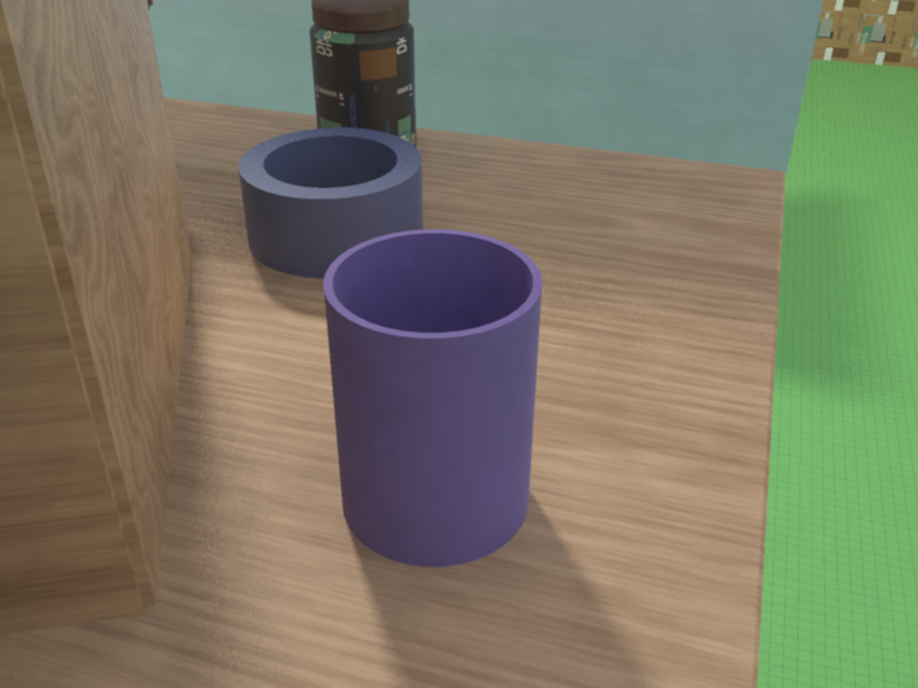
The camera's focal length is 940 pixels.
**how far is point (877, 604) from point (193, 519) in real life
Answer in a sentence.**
The distance is about 1196 mm.

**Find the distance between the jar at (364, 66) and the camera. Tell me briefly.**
Around 596 mm.

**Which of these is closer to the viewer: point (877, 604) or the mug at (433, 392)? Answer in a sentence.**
The mug at (433, 392) is closest.

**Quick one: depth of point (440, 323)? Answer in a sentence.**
The camera is 368 mm from point (440, 323).

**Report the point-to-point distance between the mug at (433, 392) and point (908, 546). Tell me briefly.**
approx 1316 mm

